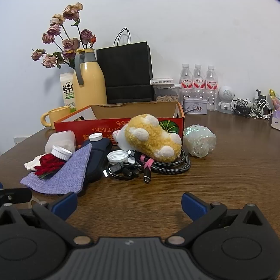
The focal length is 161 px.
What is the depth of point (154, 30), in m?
0.60
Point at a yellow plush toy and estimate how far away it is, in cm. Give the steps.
Location: (151, 136)
Opposite edges: (129, 121), (176, 158)
Apparent size = sqrt((176 - 129)^2 + (158 - 121)^2) = 60 px
Actual size ≈ 9.8 cm
Distance = focal length * actual size / apparent size = 161 * 9.8 / 60 = 26.3 cm
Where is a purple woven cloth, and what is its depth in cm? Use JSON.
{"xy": [65, 172], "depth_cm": 24.8}
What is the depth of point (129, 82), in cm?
65.9
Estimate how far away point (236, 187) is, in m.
0.21
